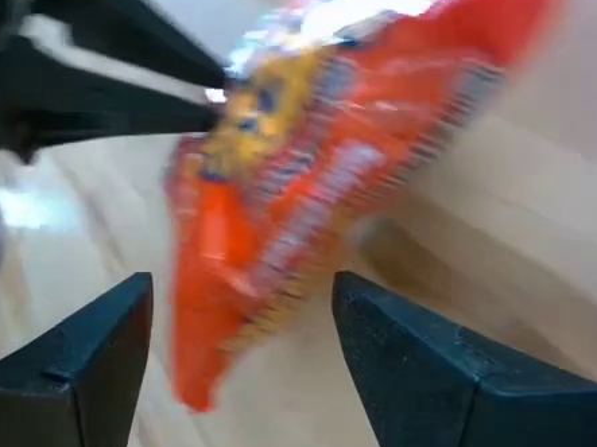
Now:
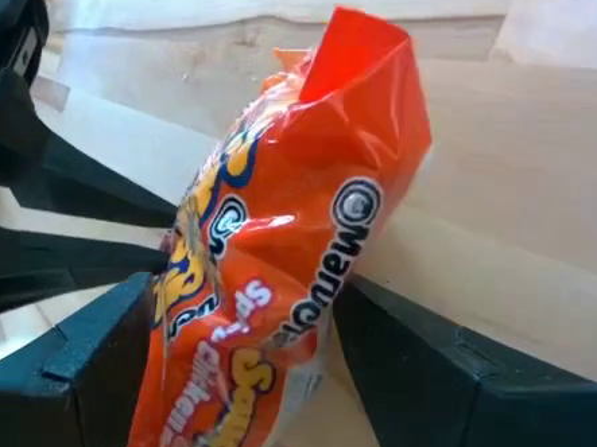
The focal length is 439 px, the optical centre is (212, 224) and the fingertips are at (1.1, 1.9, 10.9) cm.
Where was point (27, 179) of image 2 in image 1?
[88, 17]
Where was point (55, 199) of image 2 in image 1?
[111, 41]
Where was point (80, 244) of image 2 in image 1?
[134, 90]
